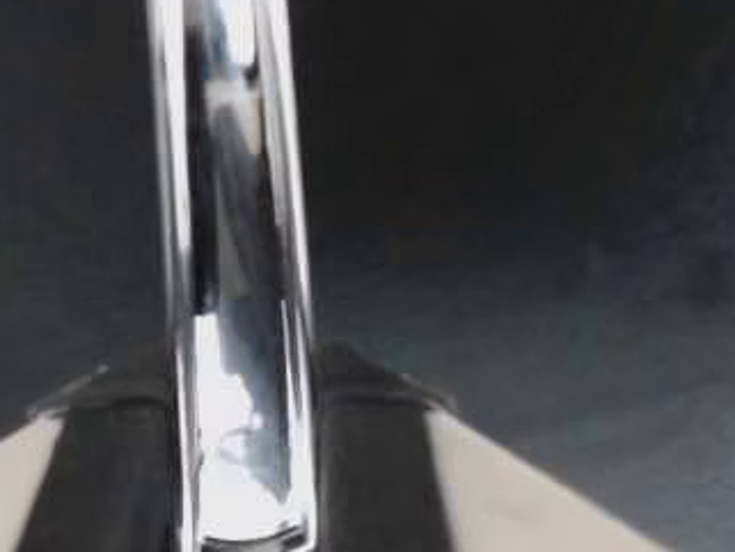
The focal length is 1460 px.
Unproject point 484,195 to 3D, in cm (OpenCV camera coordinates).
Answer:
(1.5, -1.1, 19.9)

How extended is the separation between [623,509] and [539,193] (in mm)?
47

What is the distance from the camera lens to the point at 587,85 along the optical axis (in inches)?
7.58

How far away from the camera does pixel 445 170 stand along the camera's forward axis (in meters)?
0.20

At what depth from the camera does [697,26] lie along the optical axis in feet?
0.62

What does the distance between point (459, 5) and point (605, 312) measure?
4.5 cm

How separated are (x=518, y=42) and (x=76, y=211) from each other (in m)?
0.07

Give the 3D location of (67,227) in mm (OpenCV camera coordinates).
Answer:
(-43, -7, 210)

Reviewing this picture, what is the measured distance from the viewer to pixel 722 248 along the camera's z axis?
19.6 cm

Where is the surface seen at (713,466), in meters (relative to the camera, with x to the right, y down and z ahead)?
(0.048, 0.026, 0.205)

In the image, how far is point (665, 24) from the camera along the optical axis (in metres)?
0.19

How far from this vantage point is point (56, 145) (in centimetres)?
20.7

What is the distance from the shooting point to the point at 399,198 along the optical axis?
20.2cm

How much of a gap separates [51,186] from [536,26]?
7.1 cm

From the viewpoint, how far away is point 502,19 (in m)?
0.19

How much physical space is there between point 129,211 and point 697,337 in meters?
0.08

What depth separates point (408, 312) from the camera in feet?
0.67
